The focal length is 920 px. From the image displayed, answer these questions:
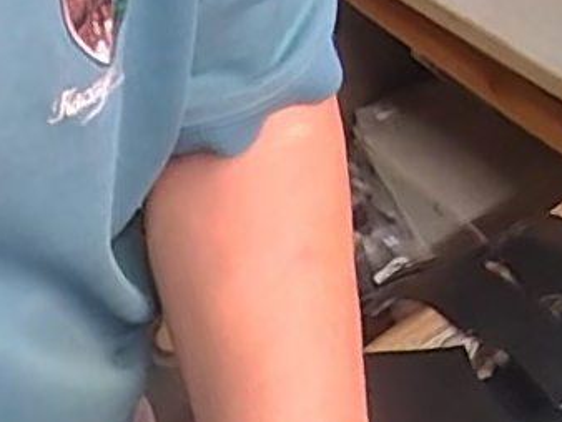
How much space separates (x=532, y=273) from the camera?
1.475 ft

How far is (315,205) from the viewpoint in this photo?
352mm

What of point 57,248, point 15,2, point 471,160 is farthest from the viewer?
point 471,160

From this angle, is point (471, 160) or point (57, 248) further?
point (471, 160)

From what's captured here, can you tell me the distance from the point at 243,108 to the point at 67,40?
0.11 meters

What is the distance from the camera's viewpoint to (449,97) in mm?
1474

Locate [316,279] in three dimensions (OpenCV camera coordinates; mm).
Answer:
(13, 25, 337)

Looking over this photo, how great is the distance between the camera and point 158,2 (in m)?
0.30

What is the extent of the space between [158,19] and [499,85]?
852mm

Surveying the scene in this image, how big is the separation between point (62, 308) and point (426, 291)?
0.684ft

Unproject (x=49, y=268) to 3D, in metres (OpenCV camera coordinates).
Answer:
(-0.068, 0.017, 0.286)

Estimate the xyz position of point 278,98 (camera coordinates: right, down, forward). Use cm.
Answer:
(-0.1, -4.3, 35.2)

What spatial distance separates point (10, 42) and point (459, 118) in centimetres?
128.3

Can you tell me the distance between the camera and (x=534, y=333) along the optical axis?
16.00 inches

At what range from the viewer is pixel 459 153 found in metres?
1.44

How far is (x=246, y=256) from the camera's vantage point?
33.9cm

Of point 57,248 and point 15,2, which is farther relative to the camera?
point 57,248

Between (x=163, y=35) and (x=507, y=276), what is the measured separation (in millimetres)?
225

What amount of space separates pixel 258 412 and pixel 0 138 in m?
0.12

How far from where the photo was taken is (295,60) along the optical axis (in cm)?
35.3

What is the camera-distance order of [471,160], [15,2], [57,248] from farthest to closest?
[471,160]
[57,248]
[15,2]

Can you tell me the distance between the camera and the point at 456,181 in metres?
1.42
